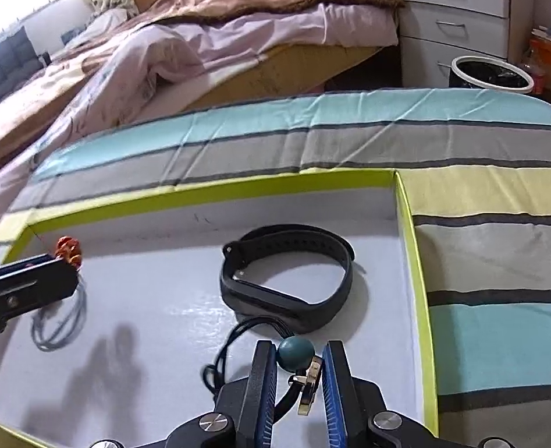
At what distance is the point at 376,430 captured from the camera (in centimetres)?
6.8

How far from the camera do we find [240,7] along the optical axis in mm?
879

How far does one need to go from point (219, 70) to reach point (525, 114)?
71.8 centimetres

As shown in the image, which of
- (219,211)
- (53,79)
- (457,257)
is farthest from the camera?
(53,79)

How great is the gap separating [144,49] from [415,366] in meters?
0.761

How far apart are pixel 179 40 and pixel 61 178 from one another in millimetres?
526

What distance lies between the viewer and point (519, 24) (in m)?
0.818

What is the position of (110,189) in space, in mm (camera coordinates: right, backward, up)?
(-149, -300, 34)

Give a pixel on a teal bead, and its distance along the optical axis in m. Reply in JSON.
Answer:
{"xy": [296, 353], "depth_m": 0.113}

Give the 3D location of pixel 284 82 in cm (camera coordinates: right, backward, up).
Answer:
(2.1, -91.5, 38.3)

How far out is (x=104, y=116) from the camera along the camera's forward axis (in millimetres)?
638

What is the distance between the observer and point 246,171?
261 mm

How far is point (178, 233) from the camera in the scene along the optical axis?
0.738 feet

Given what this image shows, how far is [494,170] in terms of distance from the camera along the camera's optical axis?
202mm

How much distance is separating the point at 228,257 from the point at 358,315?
2.72 inches

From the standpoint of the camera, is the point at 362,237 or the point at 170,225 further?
the point at 170,225

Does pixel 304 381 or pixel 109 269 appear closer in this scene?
pixel 304 381

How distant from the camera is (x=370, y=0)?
3.113ft
